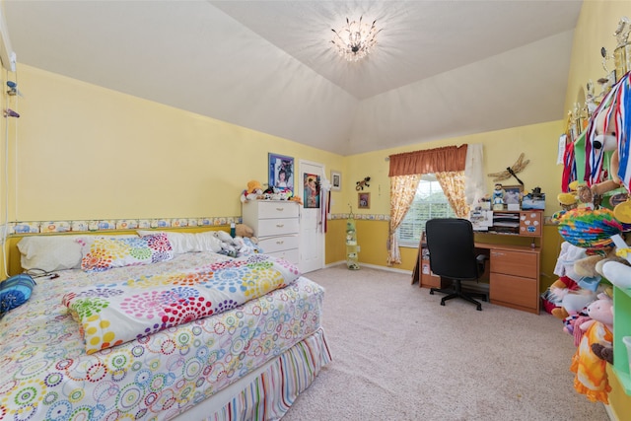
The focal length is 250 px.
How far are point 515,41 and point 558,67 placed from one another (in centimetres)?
62

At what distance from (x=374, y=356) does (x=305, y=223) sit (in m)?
2.87

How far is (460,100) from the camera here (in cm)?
354

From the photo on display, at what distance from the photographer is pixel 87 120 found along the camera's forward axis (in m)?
2.44

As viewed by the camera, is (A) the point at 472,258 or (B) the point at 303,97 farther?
(B) the point at 303,97

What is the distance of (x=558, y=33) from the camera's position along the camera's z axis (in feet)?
8.38

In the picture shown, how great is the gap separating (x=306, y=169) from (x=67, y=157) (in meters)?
3.17

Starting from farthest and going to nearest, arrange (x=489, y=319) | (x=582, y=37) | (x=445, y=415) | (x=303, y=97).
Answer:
1. (x=303, y=97)
2. (x=489, y=319)
3. (x=582, y=37)
4. (x=445, y=415)

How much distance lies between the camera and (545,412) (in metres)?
1.48

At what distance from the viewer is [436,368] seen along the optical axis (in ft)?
6.20

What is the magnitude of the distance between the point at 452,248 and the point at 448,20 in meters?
2.39

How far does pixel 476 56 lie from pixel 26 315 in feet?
14.5

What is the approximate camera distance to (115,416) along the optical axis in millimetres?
855

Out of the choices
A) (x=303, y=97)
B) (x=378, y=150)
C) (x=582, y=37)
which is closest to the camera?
(x=582, y=37)

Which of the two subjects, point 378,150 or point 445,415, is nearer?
point 445,415

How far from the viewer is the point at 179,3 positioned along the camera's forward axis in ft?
7.14

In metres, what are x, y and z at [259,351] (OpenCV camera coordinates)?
(-0.30, 0.76, 1.35)

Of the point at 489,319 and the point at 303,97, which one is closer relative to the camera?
the point at 489,319

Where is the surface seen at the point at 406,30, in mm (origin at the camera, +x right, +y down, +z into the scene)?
(929, -1837, 2539)

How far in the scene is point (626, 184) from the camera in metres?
0.68

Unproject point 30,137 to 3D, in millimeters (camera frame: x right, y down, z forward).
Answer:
(-2482, -634, 2168)

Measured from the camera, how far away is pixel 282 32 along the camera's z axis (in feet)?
8.57

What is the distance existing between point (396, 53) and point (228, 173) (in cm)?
263
